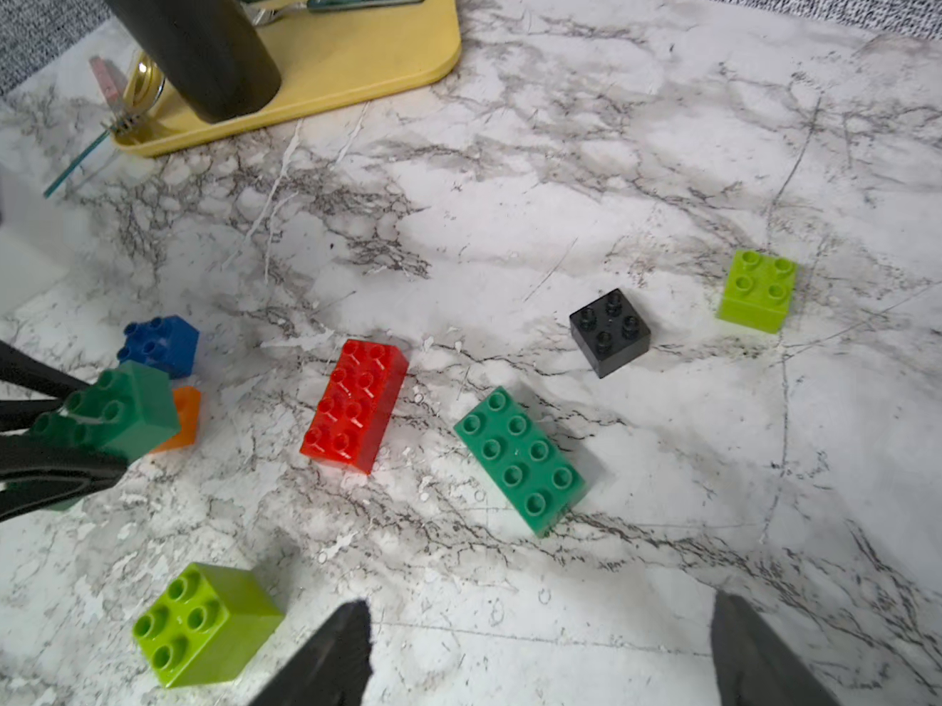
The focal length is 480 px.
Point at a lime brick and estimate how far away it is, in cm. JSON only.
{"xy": [214, 618], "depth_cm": 19.4}
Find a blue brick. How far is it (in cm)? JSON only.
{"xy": [162, 342], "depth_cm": 29.2}
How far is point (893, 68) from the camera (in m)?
0.334
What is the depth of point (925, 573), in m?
0.201
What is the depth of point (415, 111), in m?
0.389
